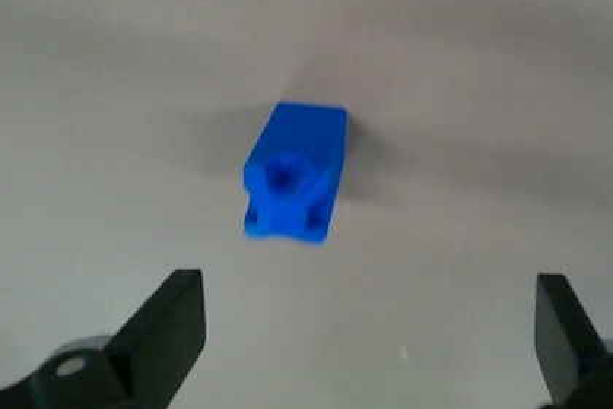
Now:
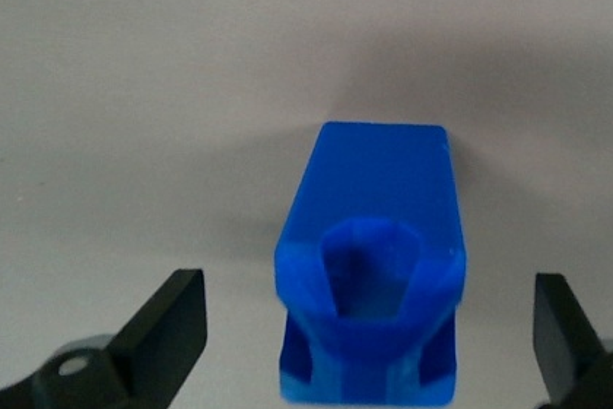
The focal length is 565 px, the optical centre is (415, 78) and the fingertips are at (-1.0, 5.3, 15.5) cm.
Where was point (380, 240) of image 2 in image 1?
[294, 166]
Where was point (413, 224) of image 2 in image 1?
[310, 158]
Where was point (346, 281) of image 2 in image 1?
[275, 182]
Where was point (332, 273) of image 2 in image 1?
[269, 178]
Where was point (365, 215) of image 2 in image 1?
[287, 154]
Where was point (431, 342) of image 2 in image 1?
[311, 209]
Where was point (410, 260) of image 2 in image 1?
[304, 174]
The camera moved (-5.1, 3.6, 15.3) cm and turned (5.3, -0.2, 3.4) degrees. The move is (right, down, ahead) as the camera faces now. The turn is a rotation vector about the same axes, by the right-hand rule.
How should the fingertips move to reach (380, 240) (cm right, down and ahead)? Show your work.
Same point in image 1: (294, 166)
Lens distortion: small
Without the rotation = (294, 166) rotated by (-5.3, 0.2, -3.4) degrees = (301, 228)
Shift in x = 301 - 380 = -79 px
Pixels from centre = 301 - 415 = -114 px
Depth = (focal length * move right - pixels from centre * move ahead) / shift = (565 * (-5.1) - (-114) * 15.3) / (-79) = (-2881.5 - (-1744.2)) / (-79) = -1137.3 / (-79) = 14.4 cm
Right of the camera = (x - centre x) * depth / focal length = (380 - 415) * 14.4 / 565 = -0.9 cm
Down from the camera = (y - centre y) * depth / focal length = (240 - 78) * 14.4 / 565 = 4.1 cm
Offset = (right, down, depth) - fingertips = (-0.9, 4.1, 14.4) - (-1.0, 5.3, 15.5) = (0.1, -1.2, -1.1) cm
Between the fingers? maybe
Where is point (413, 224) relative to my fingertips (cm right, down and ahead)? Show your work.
Same point in image 1: (310, 158)
Lens distortion: small
Without the rotation = (310, 158) rotated by (-5.3, 0.2, -3.4) degrees = (317, 218)
Shift in x = 317 - 413 = -96 px
Pixels from centre = 317 - 415 = -98 px
Depth = (focal length * move right - pixels from centre * move ahead) / shift = (565 * (-5.1) - (-98) * 15.3) / (-96) = (-2881.5 - (-1499.4)) / (-96) = -1382.1 / (-96) = 14.4 cm
Right of the camera = (x - centre x) * depth / focal length = (413 - 415) * 14.4 / 565 = -0.1 cm
Down from the camera = (y - centre y) * depth / focal length = (224 - 78) * 14.4 / 565 = 3.7 cm
Offset = (right, down, depth) - fingertips = (-0.1, 3.7, 14.4) - (-1.0, 5.3, 15.5) = (0.9, -1.6, -1.1) cm
Between the fingers? maybe
